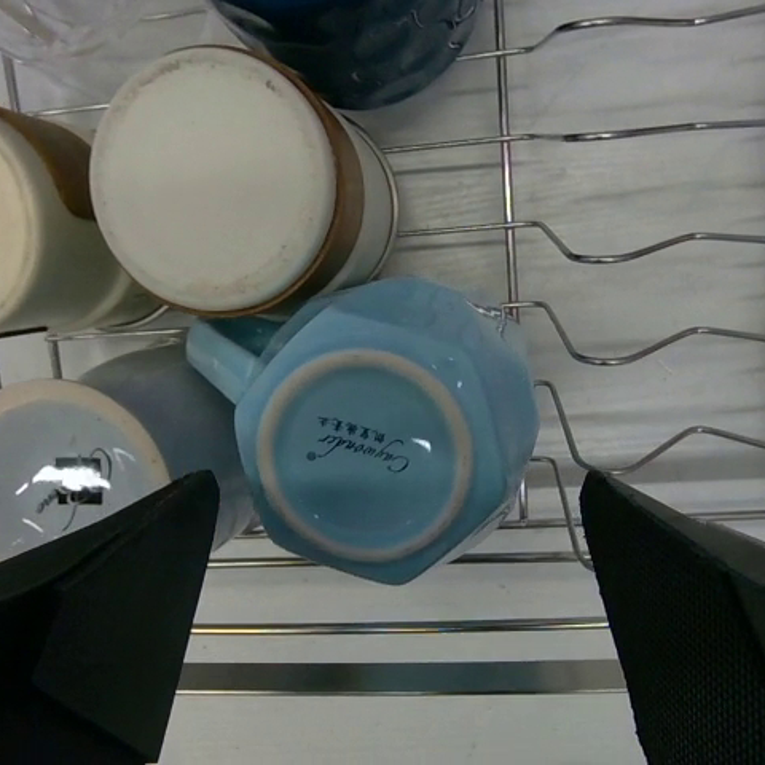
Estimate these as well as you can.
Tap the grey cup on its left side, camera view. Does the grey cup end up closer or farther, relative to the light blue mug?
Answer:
closer
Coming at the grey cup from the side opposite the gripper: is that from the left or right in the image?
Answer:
left
